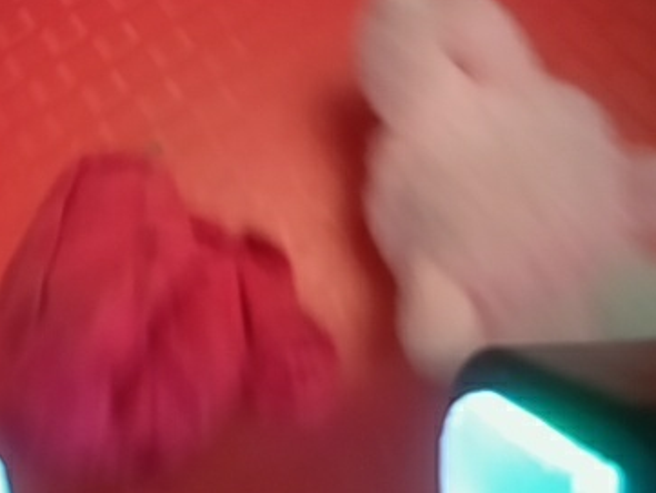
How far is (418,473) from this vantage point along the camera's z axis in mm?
115

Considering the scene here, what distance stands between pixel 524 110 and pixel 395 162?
0.021 meters

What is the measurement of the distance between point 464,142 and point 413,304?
0.99 inches

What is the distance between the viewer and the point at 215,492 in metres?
0.109

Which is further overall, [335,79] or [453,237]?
[335,79]

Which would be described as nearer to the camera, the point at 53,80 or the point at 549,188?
the point at 549,188

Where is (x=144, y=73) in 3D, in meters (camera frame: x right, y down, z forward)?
(-0.038, -0.036, 0.120)

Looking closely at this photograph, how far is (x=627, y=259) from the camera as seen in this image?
0.303ft

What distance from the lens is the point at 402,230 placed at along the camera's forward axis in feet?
0.312

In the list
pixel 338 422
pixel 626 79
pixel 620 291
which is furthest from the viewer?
pixel 626 79

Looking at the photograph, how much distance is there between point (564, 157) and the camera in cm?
9.4

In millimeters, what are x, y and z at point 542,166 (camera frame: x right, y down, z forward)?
(32, -12, 93)

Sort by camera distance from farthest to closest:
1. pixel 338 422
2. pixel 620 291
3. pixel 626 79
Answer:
pixel 626 79, pixel 338 422, pixel 620 291

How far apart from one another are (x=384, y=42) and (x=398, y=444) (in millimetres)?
72

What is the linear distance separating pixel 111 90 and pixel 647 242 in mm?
100

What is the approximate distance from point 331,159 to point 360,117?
11 millimetres

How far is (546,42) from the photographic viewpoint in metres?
0.135

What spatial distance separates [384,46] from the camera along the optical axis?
0.094m

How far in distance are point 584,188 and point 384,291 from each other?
0.041 metres

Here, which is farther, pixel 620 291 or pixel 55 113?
pixel 55 113

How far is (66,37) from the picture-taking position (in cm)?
11.9

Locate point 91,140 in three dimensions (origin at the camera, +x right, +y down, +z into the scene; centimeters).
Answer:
(-4.7, -2.1, 11.6)

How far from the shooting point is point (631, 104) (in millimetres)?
136
